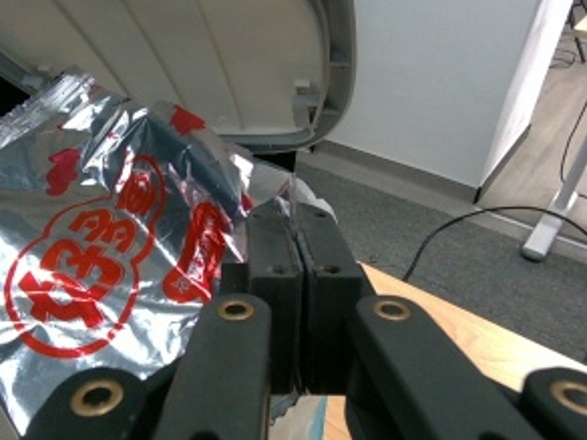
[request] Quick one: depth of the foil bag at pixel x=83, y=266?
[reply] 10.9 centimetres
[request] The raised lid at pixel x=173, y=43 — depth?
[reply] 19.2 centimetres
[request] Not the pixel distance, the real one: how far is the foil bag at pixel x=83, y=266 from the raised lid at pixel x=173, y=43?
[reply] 12.4 centimetres
[request] Depth comparison between pixel x=69, y=195 and pixel x=523, y=77: which is farther?
[reply] pixel x=523, y=77
[request] Could you check which is nearer to the camera, pixel x=403, y=35 or pixel x=300, y=326?
[reply] pixel x=300, y=326
[request] Let me know the depth of pixel x=232, y=103.
[reply] 23.5 centimetres
[request] Can you tell if pixel x=473, y=211 is more than 70 centimetres away from the camera? Answer yes or no.
[reply] yes
